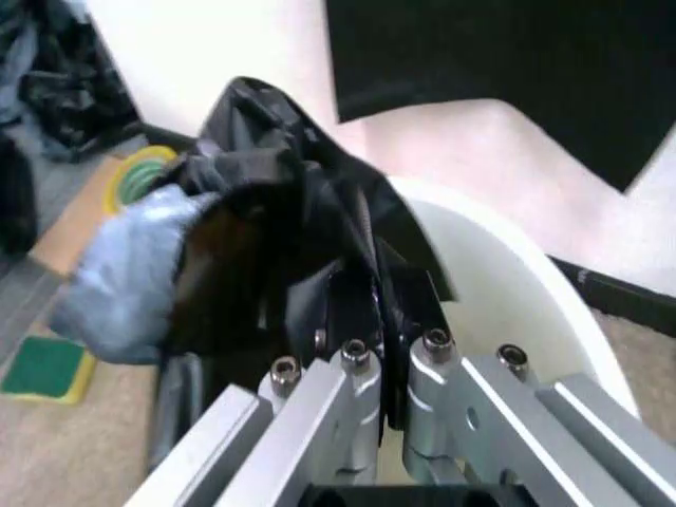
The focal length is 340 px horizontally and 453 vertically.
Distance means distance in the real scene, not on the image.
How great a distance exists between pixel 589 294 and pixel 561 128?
239 mm

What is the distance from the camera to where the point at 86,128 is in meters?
0.718

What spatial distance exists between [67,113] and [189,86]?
355mm

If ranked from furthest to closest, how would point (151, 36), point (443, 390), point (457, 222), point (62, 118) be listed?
point (62, 118)
point (151, 36)
point (457, 222)
point (443, 390)

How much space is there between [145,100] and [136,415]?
0.436 m

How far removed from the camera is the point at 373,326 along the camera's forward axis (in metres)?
0.099

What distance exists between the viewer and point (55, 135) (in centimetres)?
70.9

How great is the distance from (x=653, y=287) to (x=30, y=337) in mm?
864

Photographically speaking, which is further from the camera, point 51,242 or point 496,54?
point 51,242

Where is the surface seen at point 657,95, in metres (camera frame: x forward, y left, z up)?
(0.248, -0.237, 0.089)

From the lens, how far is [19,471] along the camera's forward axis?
0.442 metres

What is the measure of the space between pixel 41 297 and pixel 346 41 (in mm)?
602

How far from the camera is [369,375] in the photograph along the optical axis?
8.6cm

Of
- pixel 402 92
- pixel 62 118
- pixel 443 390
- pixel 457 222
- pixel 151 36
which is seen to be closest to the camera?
pixel 443 390

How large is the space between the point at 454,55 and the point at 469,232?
0.153 metres

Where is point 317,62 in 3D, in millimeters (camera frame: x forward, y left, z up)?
(432, 21, 184)

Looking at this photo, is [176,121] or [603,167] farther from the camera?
[176,121]

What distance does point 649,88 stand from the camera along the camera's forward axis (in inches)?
9.82

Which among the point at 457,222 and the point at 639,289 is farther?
the point at 639,289

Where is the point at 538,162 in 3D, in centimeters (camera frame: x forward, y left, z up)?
(38.7, -23.3, 8.1)

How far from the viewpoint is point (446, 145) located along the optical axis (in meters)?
0.426

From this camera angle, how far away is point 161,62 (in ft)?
1.829

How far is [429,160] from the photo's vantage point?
0.453 meters
